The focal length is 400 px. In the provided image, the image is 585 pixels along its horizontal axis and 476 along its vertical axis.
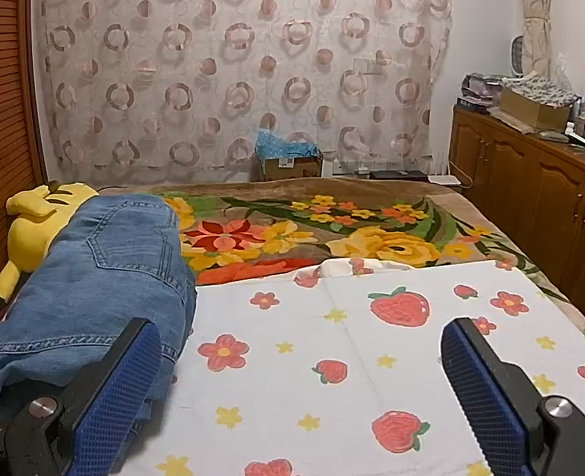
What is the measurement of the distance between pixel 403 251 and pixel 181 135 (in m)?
1.408

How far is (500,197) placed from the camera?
183.1 cm

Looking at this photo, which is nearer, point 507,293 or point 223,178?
point 507,293

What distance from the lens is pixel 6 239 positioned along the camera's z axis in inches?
35.57

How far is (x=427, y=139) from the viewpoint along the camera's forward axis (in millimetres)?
2201

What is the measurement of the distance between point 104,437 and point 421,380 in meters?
0.358

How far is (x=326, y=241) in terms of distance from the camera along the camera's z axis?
1.189 meters

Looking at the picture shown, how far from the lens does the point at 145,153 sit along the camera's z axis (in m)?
2.047

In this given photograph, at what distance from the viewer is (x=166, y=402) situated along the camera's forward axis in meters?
0.343

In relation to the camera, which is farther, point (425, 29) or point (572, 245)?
point (425, 29)

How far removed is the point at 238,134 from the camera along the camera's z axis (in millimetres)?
2092

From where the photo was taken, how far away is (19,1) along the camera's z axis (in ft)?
2.793

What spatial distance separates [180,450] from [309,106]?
1.999m

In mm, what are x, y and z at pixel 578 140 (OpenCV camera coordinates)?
(1282, -420, 1445)

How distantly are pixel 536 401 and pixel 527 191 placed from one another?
73.29 inches

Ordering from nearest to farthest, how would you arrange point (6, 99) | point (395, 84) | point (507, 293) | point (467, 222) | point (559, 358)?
point (559, 358), point (507, 293), point (6, 99), point (467, 222), point (395, 84)

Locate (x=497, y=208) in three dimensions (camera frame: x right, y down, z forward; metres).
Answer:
(1.041, -0.142, 1.870)

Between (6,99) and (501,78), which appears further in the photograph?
(501,78)

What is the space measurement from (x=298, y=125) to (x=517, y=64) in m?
1.343

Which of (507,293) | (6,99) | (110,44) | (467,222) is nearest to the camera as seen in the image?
(507,293)

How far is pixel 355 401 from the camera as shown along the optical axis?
0.354 meters

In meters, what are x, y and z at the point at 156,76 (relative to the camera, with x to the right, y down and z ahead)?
(-0.704, -0.822, 1.882)

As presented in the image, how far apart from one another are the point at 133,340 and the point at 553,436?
10.5cm
